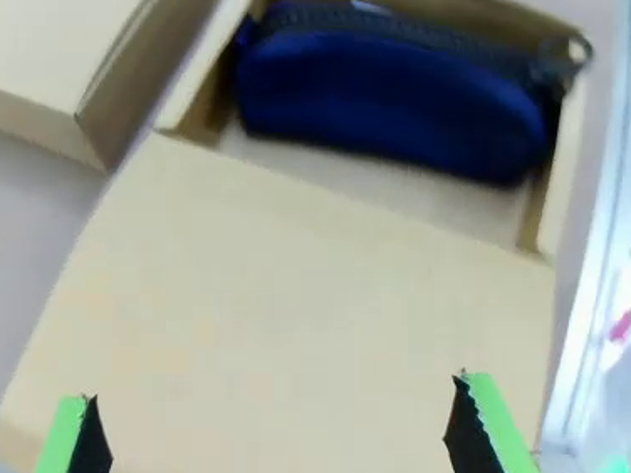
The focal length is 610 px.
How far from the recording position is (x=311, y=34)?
368 mm

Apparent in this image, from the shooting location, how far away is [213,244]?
312 mm

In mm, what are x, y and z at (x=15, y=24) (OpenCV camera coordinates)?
(-205, -151, 371)

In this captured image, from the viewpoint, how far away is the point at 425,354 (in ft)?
0.942

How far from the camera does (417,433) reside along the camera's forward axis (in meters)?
0.266

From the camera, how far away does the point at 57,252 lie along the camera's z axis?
0.408 meters

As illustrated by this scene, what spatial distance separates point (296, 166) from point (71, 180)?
16.8 centimetres

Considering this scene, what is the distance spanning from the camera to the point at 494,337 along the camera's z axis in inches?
11.55

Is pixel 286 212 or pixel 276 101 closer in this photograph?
pixel 286 212

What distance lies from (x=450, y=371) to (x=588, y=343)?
313 mm

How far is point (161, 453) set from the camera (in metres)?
0.256

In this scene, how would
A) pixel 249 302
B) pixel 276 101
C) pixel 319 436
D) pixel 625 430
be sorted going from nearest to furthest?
pixel 319 436 → pixel 249 302 → pixel 276 101 → pixel 625 430

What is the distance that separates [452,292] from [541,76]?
16.7 cm

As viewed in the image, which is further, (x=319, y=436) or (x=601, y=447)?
(x=601, y=447)

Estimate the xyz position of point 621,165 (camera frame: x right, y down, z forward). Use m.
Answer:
(0.332, -0.077, 0.599)

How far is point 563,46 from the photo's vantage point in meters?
0.386

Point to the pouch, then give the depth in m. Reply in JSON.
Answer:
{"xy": [388, 89], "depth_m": 0.386}

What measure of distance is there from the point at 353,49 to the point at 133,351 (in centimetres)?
22.3
